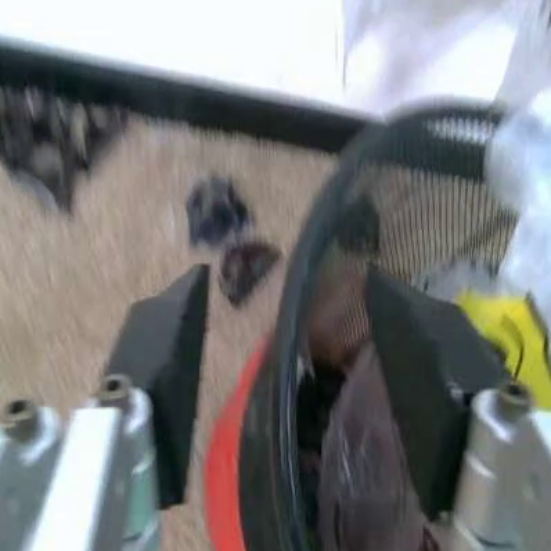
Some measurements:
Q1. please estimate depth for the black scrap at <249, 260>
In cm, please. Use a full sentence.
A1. Looking through the camera, the black scrap at <249, 260> is about 45.0 cm away.

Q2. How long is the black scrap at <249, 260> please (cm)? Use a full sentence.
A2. Taking its longest dimension, the black scrap at <249, 260> measures about 6.1 cm.

